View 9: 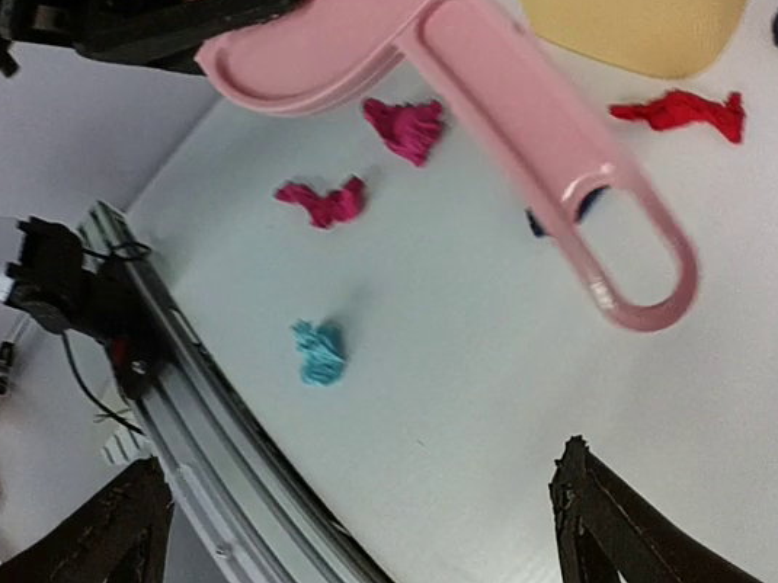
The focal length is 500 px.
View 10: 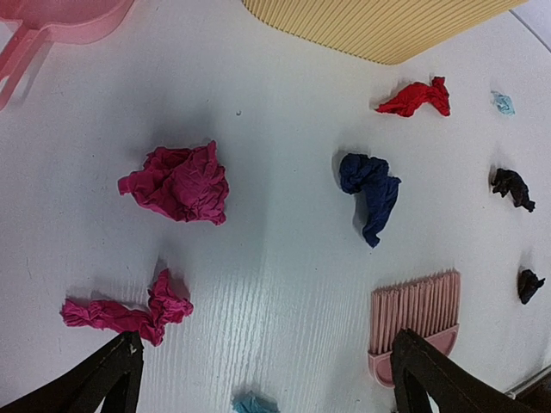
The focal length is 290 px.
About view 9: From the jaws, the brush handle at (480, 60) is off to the right as seen in the photo.
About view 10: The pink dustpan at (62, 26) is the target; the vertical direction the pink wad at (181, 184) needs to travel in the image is up.
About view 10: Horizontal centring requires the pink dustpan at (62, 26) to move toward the right.
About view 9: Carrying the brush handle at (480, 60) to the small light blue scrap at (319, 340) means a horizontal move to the left in the frame.
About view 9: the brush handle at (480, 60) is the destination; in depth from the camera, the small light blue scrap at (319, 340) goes closer
